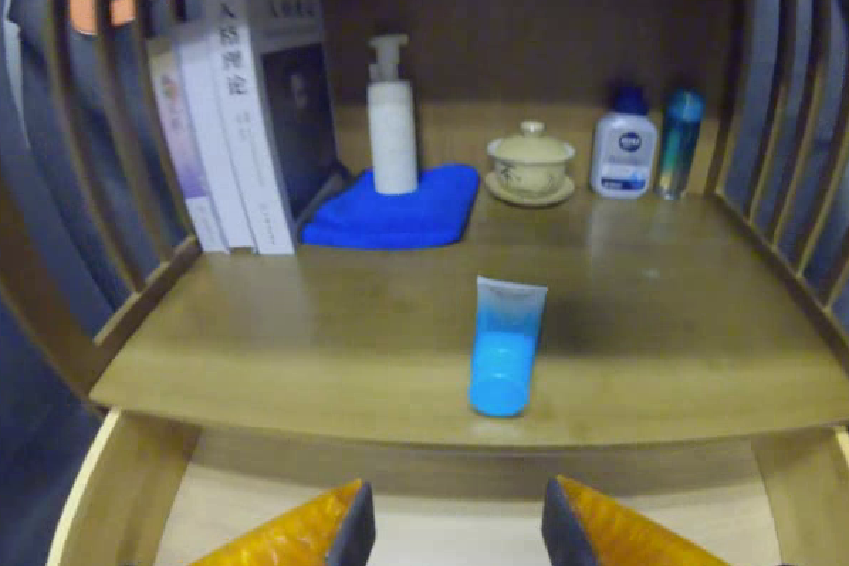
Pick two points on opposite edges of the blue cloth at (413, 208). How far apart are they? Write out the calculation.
Real size ≈ 13.9 cm
Opposite edges: (315, 215), (471, 204)
Size in the image = √((471 - 315)² + (215 - 204)²) = 156 px
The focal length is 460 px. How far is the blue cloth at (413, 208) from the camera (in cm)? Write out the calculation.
Depth = focal length × real size / size in the image = 460 × 13.9 / 156 = 41.0 cm
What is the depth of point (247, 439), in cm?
34.7
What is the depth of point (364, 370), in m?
0.26
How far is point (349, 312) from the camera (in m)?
0.30
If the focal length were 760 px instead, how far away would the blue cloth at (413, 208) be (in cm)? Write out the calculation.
Depth = focal length × real size / size in the image = 760 × 13.9 / 156 = 67.7 cm
